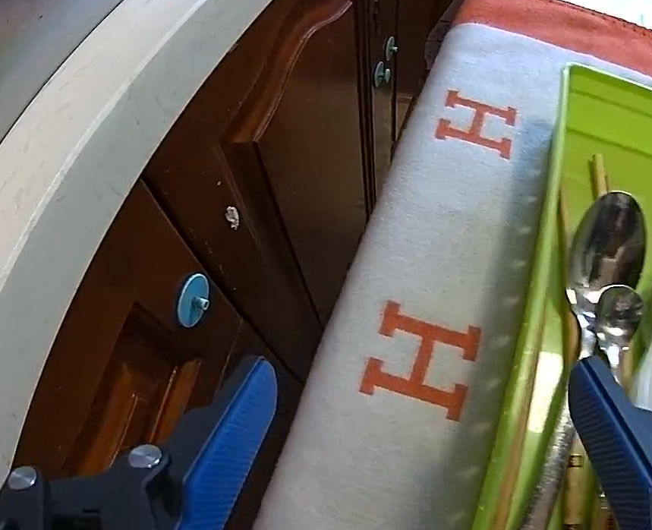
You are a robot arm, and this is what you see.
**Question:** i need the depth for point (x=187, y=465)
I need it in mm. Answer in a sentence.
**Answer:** Seen from the camera, point (x=187, y=465) lies at a depth of 80 millimeters.

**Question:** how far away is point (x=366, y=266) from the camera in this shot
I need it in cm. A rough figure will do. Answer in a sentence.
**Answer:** Relative to the camera, point (x=366, y=266) sits at a depth of 23 centimeters.

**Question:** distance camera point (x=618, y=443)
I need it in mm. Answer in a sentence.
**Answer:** In camera coordinates, point (x=618, y=443) has a depth of 74 millimeters.

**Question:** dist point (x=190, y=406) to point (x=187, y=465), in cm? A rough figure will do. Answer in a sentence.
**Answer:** As the crow flies, point (x=190, y=406) to point (x=187, y=465) is 27 centimeters.

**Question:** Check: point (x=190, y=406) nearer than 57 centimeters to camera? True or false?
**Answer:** true

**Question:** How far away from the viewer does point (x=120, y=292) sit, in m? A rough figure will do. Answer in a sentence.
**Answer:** Point (x=120, y=292) is at a depth of 0.23 meters.

